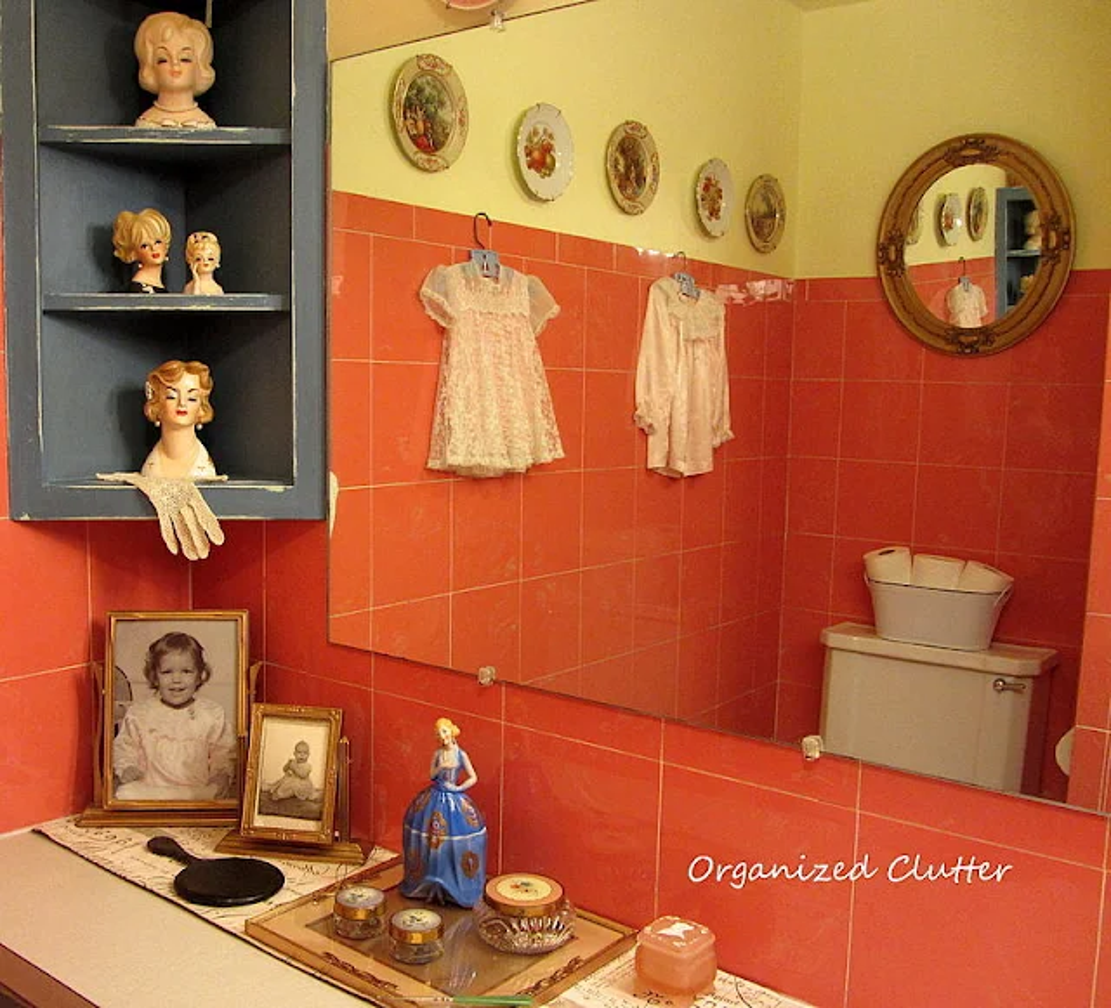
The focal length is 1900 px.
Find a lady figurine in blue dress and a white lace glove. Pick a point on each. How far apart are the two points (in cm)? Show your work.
Lady figurine in blue dress: at (445, 830), depth ≈ 204.6 cm
White lace glove: at (176, 512), depth ≈ 223.8 cm
Gap in the image plane ≈ 47.2 cm
Depth gap = 223.8 − 204.6 = 19.2 cm
Straight-line distance = √(gap in the image plane² + depth gap²) = √(47.2² + 19.2²) = 51.0 cm
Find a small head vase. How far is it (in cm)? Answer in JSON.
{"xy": [179, 418], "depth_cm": 225.1}
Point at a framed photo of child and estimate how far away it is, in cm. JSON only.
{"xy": [174, 713], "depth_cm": 233.4}
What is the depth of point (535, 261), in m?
2.099
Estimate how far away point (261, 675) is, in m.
2.421
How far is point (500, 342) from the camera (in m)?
2.130
